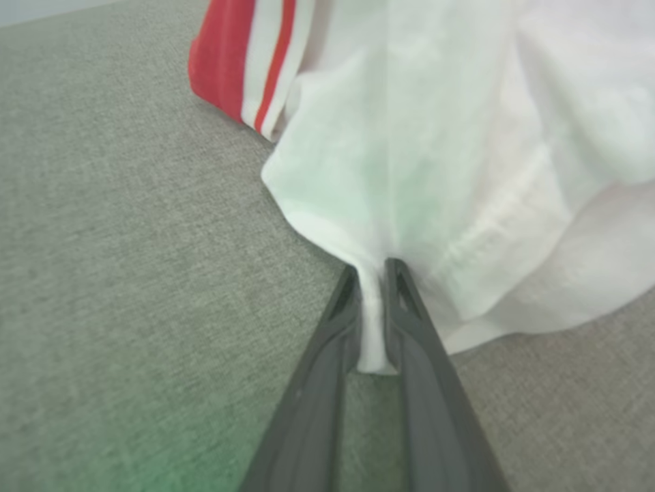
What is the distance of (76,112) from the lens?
129 mm

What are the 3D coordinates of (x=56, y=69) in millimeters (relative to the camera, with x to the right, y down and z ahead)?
(-109, -71, 144)

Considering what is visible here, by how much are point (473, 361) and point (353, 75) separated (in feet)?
0.281

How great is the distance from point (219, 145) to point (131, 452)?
0.094 meters

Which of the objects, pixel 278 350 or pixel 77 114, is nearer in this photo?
pixel 278 350

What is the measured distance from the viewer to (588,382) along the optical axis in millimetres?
89

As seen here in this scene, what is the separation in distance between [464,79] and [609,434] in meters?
0.107

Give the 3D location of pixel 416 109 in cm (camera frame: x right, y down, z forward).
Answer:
(2.2, -3.4, 8.2)

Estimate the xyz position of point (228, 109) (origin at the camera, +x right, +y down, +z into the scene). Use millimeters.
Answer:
(-35, -49, 126)

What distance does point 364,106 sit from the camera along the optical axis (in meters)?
0.089

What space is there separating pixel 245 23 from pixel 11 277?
0.313ft

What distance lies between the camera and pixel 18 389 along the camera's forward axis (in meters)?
0.081

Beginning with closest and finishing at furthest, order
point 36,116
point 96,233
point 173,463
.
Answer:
point 173,463, point 96,233, point 36,116

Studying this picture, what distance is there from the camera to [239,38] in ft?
0.345

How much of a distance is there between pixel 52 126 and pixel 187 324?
92 mm

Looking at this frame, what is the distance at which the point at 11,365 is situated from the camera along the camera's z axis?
84mm

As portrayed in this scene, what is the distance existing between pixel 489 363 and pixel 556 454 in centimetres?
3.0

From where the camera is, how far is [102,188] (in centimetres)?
11.1

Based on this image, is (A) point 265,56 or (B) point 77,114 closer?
(A) point 265,56

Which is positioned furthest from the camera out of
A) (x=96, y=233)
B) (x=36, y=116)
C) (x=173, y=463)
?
(x=36, y=116)

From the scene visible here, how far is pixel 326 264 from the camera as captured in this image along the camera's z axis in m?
0.102

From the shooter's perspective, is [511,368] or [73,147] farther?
[73,147]

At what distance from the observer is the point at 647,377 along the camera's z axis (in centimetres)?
9.0
